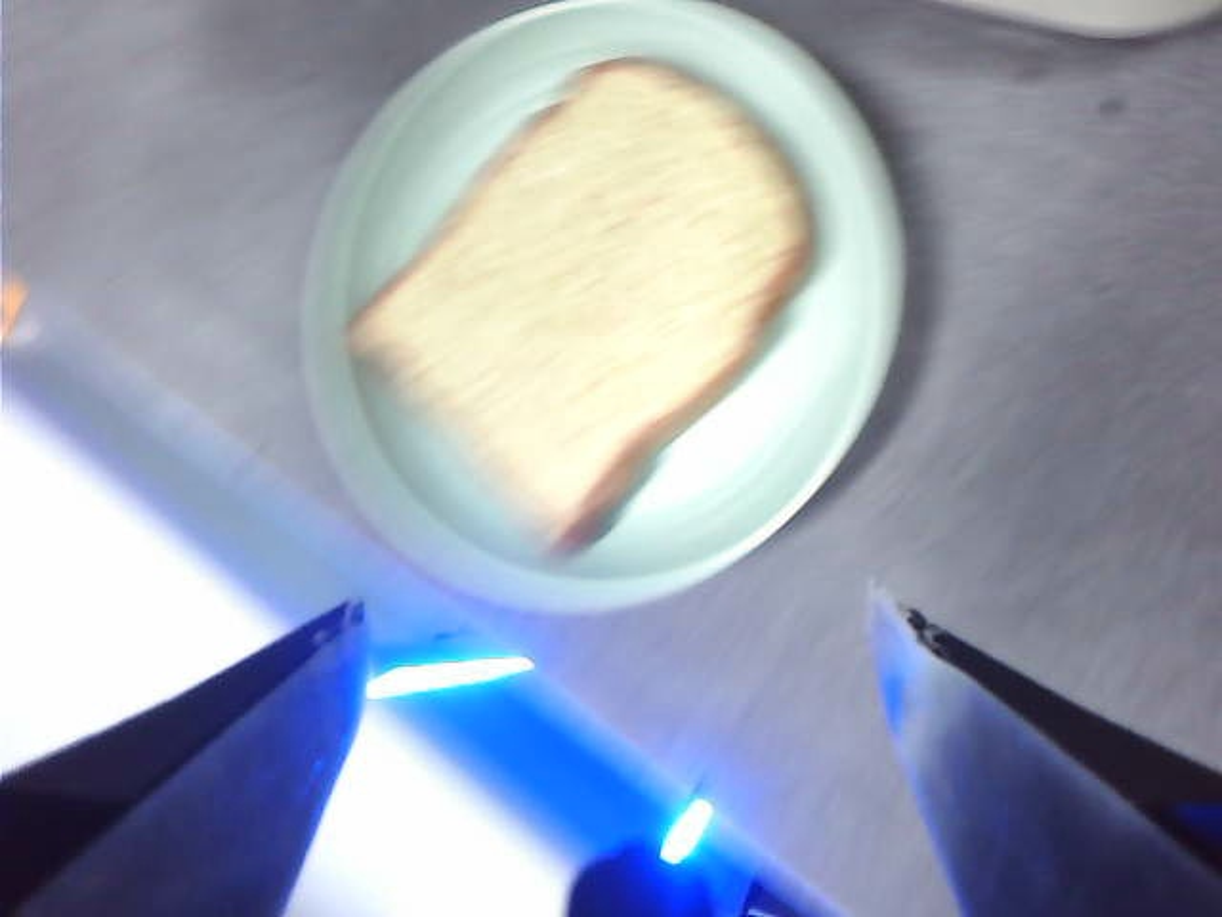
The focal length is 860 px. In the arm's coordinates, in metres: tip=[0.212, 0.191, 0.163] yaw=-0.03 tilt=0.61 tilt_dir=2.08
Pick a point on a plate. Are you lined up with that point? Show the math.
Plate: at (753, 459)
Spot straight below the gripper: (779, 604)
Offset right in the image ≈ -0.006 m
Offset up in the image ≈ 0.046 m
Image right, in the arm's axes = (cos(yaw), sin(yaw)) = (cos(-0.03), sin(-0.03)) = (1.000, -0.030)
Image up, in the arm's axes = (-sin(yaw), cos(yaw)) = (0.030, 1.000)
Move = offset right × image right + offset up × image up = -0.006 × (1.000, -0.030) + 0.046 × (0.030, 1.000) = (-0.005, 0.046) m
Target = tip + move = (0.212, 0.191) + (-0.005, 0.046) = (0.207, 0.237) m
Length of the move = √((-0.005)² + 0.046²) = 0.046 m
Lined up (within 0.02 m)? 0.046 ≥ 0.02, so no
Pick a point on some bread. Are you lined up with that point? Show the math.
Bread: at (604, 281)
Spot straight below the gripper: (779, 604)
Offset right in the image ≈ -0.052 m
Offset up in the image ≈ 0.103 m
Image right, in the arm's axes = (cos(yaw), sin(yaw)) = (cos(-0.03), sin(-0.03)) = (1.000, -0.030)
Image up, in the arm's axes = (-sin(yaw), cos(yaw)) = (0.030, 1.000)
Move = offset right × image right + offset up × image up = -0.052 × (1.000, -0.030) + 0.103 × (0.030, 1.000) = (-0.049, 0.105) m
Target = tip + move = (0.212, 0.191) + (-0.049, 0.105) = (0.163, 0.296) m
Length of the move = √((-0.049)² + 0.105²) = 0.116 m
Lined up (within 0.02 m)? 0.116 ≥ 0.02, so no
